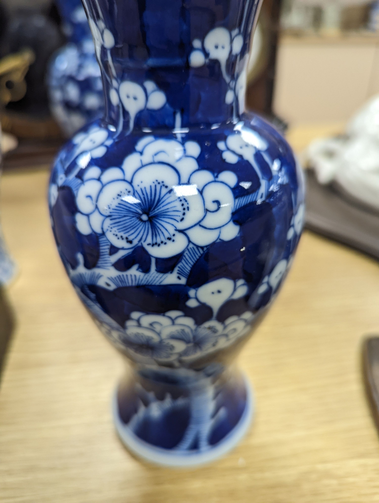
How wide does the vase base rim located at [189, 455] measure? 7.4 centimeters
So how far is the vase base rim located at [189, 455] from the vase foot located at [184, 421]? 2.0 centimeters
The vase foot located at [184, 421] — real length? 8.4 centimeters
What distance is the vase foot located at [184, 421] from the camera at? 37.1 centimeters
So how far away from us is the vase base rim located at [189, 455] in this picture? 36.8 centimeters
